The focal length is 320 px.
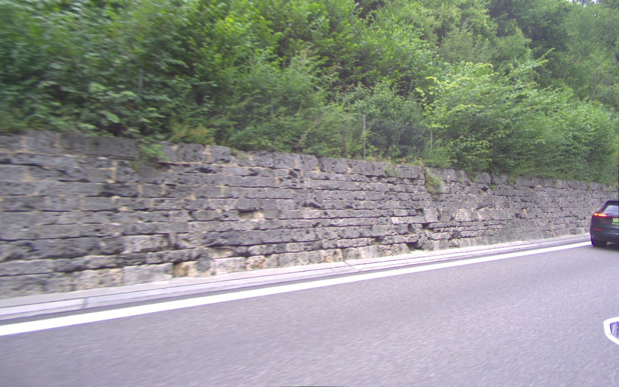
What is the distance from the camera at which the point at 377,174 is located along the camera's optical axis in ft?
26.7

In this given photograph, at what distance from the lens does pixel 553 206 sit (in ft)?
42.4

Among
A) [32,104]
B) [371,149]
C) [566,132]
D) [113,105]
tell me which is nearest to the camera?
[32,104]

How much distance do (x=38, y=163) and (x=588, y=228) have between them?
12.9m

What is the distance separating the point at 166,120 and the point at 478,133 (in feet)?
31.4

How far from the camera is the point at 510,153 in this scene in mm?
11435

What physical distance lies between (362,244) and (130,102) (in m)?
5.55

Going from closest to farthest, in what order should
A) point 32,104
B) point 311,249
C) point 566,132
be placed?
point 32,104, point 311,249, point 566,132

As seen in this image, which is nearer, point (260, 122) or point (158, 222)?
point (158, 222)

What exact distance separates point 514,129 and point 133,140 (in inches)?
442

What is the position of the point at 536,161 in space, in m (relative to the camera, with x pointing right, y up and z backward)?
(9.16, 1.35, -12.92)

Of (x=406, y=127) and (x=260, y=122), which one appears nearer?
(x=260, y=122)

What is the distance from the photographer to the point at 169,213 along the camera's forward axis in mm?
5318

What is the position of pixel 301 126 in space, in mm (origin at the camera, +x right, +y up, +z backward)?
(-225, 1474, -7077)

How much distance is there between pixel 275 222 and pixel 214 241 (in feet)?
4.05

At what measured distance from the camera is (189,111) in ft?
20.0

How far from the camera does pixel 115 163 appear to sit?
5.10m

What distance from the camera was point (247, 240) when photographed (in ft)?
19.4

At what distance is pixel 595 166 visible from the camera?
53.6 feet

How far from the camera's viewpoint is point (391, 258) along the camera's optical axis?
7.29m

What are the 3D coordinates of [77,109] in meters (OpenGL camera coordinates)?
(-3.76, 1.33, -5.08)

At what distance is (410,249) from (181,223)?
547 cm
